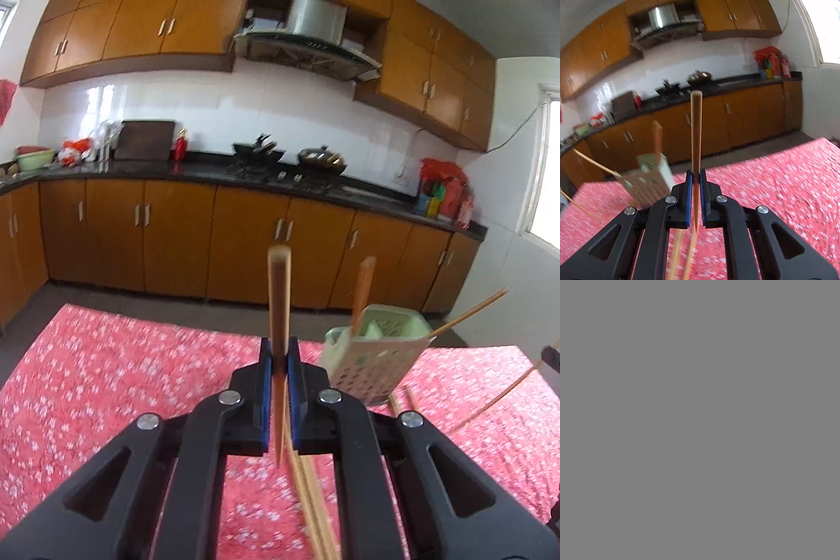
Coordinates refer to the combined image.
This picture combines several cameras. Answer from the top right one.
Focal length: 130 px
Question: Tell me how far into the scene the holder at pixel (649, 180) sits, measured from the camera. Use feet. A rough figure will do.
Answer: 1 ft

Question: Is the separation between the spot at pixel (654, 126) and the camera under 3 ft? True or false?
Answer: false

Question: Which one's further back, the spot at pixel (716, 61) or the spot at pixel (799, 88)?
Answer: the spot at pixel (716, 61)

Question: What's the range from the camera to the spot at pixel (716, 83), in feet? A rough figure will do.
Answer: 6 ft

Question: Is distance camera to the spot at pixel (804, 132) smaller than 10 ft? True or false?
Answer: true

Question: Distance from camera to the spot at pixel (737, 55): does it exceed 3 ft? True or false?
Answer: true

Question: Let me check the distance from the spot at pixel (737, 55) to the holder at pixel (649, 180). Use feet. A rough figure will do.
Answer: 7 ft

